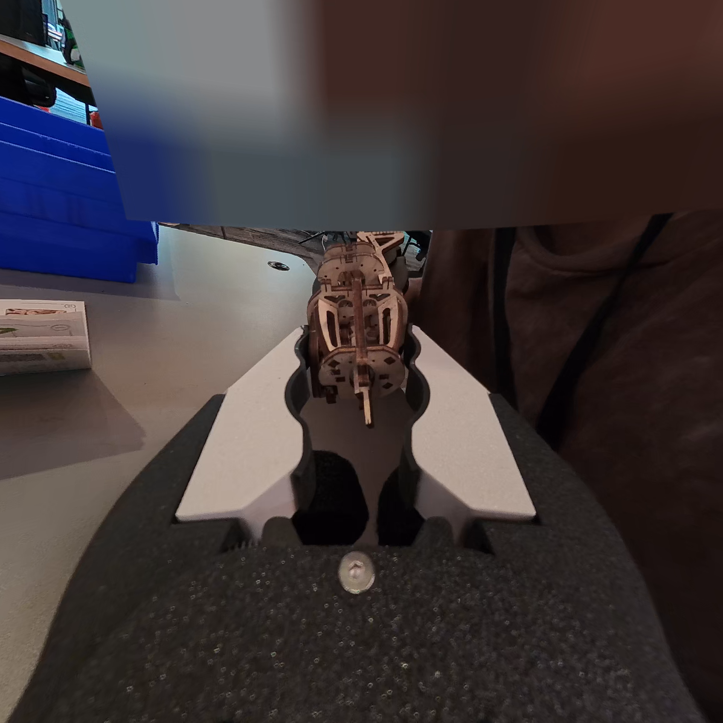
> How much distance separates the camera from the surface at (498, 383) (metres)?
Around 0.264 m.
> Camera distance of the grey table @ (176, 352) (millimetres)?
About 253 mm.
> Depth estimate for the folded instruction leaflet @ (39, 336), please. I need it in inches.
I'd estimate 5.5 in.
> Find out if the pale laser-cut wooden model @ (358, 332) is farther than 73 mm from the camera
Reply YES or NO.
YES.
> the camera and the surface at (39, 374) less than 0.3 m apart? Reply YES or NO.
YES.
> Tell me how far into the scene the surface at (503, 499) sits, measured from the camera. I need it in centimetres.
About 6.5 cm.
